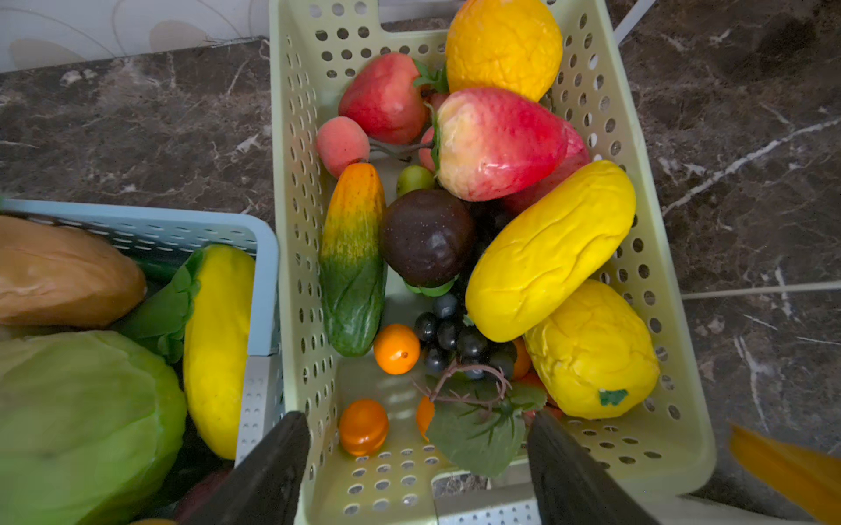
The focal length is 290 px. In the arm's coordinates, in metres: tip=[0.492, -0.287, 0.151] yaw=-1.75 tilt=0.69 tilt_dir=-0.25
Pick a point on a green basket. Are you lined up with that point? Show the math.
Green basket: pixel (284, 190)
Spot straight below the gripper: (404, 378)
Offset right in the picture: about -0.067 m
Offset up in the picture: about 0.099 m
Picture right, in the arm's axes = (cos(yaw), sin(yaw)) = (cos(-1.75), sin(-1.75)) = (-0.178, -0.984)
Picture up, in the arm's axes = (-sin(yaw), cos(yaw)) = (0.984, -0.178)
Move = offset right * picture right + offset up * picture up = -0.067 * (-0.178, -0.984) + 0.099 * (0.984, -0.178) = (0.109, 0.048) m
New position = tip + move = (0.492, -0.287) + (0.109, 0.048) = (0.601, -0.239) m
Length of the move = sqrt(0.109^2 + 0.048^2) = 0.119 m
Lined up (within 0.02 m)? 0.119 >= 0.02, so no
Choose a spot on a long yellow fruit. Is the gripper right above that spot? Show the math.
Long yellow fruit: pixel (551, 250)
Spot straight below the gripper: (404, 378)
Offset right in the picture: about 0.072 m
Offset up in the picture: about 0.068 m
Picture right, in the arm's axes = (cos(yaw), sin(yaw)) = (cos(-1.75), sin(-1.75)) = (-0.178, -0.984)
Picture up, in the arm's axes = (-sin(yaw), cos(yaw)) = (0.984, -0.178)
Move = offset right * picture right + offset up * picture up = 0.072 * (-0.178, -0.984) + 0.068 * (0.984, -0.178) = (0.054, -0.083) m
New position = tip + move = (0.492, -0.287) + (0.054, -0.083) = (0.546, -0.370) m
Length of the move = sqrt(0.054^2 + (-0.083)^2) = 0.099 m
Lined up (within 0.02 m)? 0.099 >= 0.02, so no
